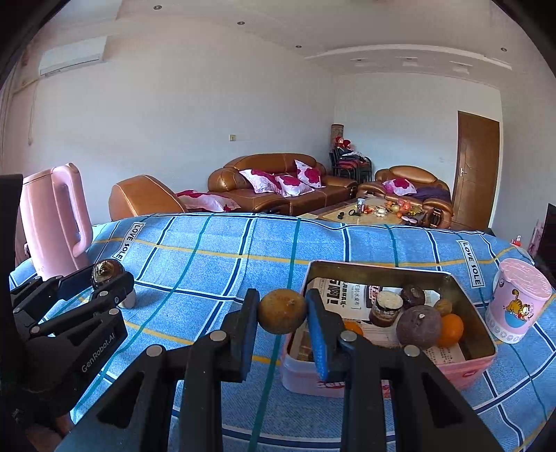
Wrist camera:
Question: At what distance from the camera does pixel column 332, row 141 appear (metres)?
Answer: 4.061 m

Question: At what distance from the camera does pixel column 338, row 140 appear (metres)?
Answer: 3.712 m

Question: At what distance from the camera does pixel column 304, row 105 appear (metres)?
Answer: 3.256 m

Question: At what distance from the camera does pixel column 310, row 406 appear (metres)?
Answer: 0.132 m

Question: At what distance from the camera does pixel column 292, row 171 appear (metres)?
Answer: 2.971 m

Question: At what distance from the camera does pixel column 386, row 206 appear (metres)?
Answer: 1.778 m

